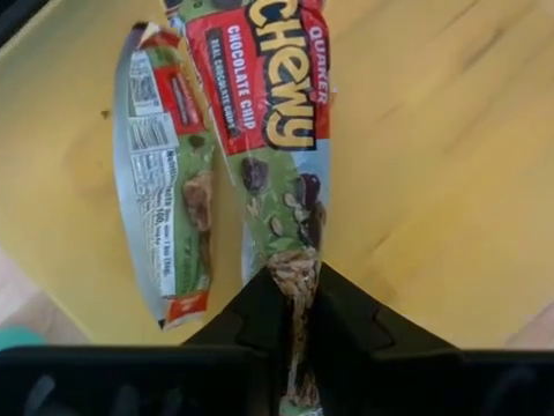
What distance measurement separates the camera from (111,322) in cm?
18.9

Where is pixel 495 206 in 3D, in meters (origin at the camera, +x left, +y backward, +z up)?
(-0.113, -0.197, 0.001)

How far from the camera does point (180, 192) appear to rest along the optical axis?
167mm

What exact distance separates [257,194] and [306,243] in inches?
0.58

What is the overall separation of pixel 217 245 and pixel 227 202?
0.022 m

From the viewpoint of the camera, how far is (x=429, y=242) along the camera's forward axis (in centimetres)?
19.5

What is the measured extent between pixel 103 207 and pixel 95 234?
1.4 centimetres

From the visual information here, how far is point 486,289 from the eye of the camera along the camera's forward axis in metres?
0.199

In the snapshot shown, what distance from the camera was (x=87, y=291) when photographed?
188 mm

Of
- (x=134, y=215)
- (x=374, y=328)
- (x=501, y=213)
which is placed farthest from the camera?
(x=501, y=213)

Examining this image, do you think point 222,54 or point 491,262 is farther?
point 491,262

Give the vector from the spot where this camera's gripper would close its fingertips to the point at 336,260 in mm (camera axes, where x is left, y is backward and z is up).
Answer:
(-25, -83, -7)

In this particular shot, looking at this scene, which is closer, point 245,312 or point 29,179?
point 245,312

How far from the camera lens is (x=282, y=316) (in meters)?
0.072

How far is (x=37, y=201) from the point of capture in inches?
7.27

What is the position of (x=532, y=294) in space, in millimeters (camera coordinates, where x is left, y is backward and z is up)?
(-135, -201, -46)

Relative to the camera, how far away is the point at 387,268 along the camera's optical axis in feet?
0.637

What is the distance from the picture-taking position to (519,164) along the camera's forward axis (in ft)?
0.643

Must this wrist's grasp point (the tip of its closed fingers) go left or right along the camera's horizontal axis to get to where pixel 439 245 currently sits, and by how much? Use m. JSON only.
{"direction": "right", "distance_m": 0.078}

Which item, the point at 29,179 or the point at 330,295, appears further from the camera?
the point at 29,179

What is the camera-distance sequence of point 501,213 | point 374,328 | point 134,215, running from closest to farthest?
point 374,328 < point 134,215 < point 501,213

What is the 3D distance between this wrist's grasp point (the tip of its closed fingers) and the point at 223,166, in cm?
9.1

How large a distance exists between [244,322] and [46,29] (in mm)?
192

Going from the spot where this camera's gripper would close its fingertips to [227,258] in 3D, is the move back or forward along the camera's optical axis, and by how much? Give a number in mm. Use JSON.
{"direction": "forward", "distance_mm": 78}

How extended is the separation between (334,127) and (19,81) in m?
0.160

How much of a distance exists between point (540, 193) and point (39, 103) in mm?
260

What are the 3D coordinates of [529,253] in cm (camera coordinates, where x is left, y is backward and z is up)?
(-13.3, -20.0, -2.4)
